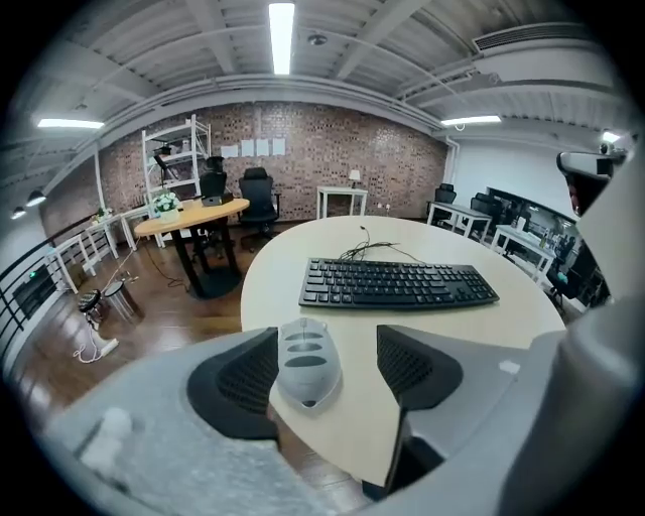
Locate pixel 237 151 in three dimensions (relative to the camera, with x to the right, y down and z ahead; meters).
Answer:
(-1.527, -1.765, 2.135)

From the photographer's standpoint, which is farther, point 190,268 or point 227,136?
point 227,136

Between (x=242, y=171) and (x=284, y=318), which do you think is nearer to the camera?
(x=284, y=318)

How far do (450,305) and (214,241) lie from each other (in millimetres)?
2508

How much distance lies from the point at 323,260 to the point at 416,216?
4456 mm

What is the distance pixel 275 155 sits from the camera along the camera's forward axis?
2364 millimetres

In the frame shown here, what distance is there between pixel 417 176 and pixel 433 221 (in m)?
1.20

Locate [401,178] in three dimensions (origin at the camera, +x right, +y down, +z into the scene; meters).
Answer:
(1.841, -1.766, 3.187)

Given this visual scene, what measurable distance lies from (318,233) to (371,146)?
3172 mm

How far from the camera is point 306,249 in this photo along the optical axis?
434 mm

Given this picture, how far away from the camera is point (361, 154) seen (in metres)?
2.73

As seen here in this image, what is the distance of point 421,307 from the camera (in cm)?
22.6

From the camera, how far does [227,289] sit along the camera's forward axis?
125.3 centimetres

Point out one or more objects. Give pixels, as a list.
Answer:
- mouse (308,362)

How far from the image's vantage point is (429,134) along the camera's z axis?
2.73 metres

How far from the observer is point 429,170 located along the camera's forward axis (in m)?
3.24

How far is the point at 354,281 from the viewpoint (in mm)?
272

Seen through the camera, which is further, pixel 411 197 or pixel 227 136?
pixel 411 197
